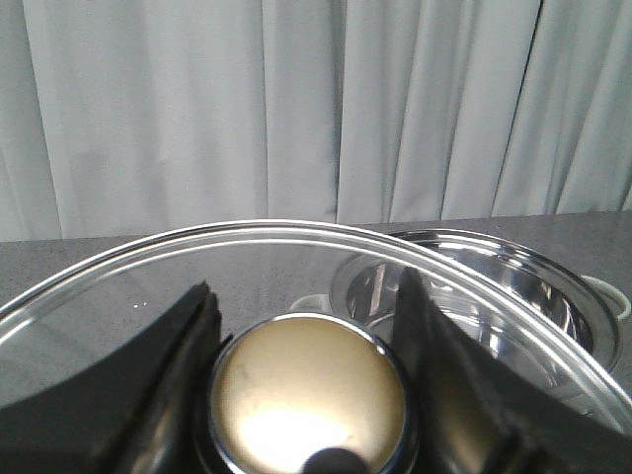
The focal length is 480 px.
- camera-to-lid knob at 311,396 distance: 93 millimetres
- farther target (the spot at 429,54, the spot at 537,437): the spot at 429,54
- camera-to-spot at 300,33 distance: 678 millimetres
